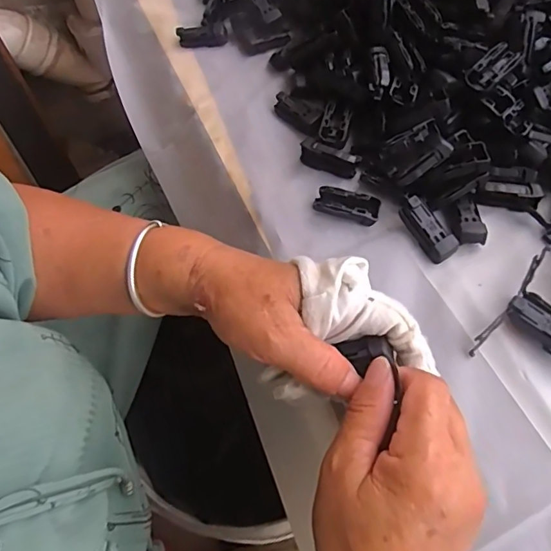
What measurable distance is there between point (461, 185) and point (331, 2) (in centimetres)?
21.0

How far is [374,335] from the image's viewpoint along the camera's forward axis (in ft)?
0.931

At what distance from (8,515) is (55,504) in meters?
0.033

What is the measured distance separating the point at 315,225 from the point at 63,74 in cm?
56.0

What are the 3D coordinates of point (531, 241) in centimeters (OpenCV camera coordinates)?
(18.7, -2.6, 35.1)

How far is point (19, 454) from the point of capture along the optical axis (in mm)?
246

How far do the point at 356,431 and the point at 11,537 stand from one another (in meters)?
0.155

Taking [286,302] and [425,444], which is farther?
[286,302]

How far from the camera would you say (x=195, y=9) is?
47.1 cm

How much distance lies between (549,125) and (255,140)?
0.227m

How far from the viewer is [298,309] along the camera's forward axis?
0.270 meters

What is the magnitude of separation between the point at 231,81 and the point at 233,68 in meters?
0.020

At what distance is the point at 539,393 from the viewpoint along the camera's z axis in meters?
0.308

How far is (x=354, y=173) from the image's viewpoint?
376 millimetres

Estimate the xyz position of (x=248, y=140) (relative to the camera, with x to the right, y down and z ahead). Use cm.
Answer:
(-2.2, -11.5, 40.1)

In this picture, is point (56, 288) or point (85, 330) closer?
point (56, 288)

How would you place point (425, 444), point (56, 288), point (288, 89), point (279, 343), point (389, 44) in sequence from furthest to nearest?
point (288, 89), point (389, 44), point (56, 288), point (279, 343), point (425, 444)

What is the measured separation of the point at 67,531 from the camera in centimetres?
26.3

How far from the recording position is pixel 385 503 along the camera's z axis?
227 mm

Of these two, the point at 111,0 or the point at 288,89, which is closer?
the point at 288,89

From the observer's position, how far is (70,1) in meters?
0.689

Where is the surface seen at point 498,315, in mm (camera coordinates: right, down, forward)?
(145, 24, 321)

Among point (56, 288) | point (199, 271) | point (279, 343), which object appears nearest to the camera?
point (279, 343)
